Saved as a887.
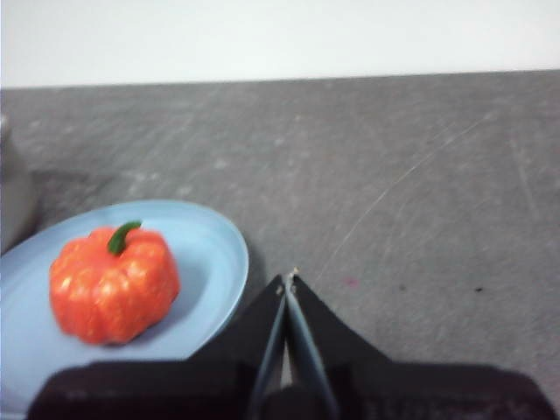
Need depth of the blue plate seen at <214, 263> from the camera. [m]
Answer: 0.318 metres
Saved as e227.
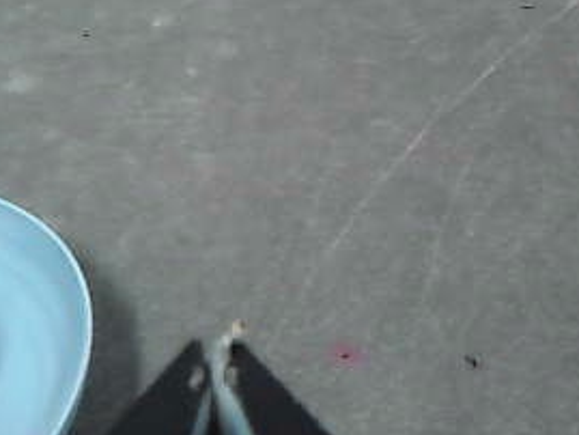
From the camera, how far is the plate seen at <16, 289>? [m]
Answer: 0.323 metres
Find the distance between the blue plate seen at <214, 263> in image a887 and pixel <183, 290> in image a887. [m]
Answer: 0.033 metres
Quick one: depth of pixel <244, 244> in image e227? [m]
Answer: 0.350 metres
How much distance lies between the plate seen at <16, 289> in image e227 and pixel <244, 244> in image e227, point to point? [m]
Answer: 0.082 metres
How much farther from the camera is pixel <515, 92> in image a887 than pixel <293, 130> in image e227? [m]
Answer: 0.188 metres
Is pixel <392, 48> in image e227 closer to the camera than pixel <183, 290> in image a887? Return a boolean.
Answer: False
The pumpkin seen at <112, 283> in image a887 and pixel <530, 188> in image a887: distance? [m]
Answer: 0.373 metres
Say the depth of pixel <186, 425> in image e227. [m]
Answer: 0.103 metres
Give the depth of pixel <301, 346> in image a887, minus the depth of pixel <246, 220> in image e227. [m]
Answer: -0.265 metres
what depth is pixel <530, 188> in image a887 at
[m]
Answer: 0.381 metres
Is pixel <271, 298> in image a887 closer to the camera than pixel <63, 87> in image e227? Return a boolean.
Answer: True
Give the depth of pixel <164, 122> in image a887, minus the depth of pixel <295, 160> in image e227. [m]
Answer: 0.208 metres
